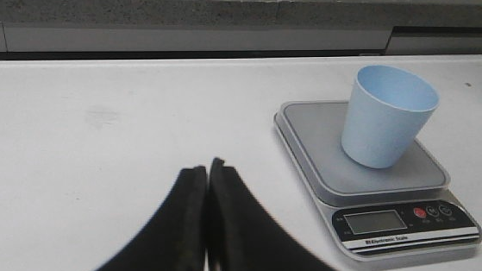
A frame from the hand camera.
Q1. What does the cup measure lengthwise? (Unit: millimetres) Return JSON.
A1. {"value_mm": 102}

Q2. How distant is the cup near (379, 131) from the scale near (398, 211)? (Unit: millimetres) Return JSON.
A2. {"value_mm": 80}

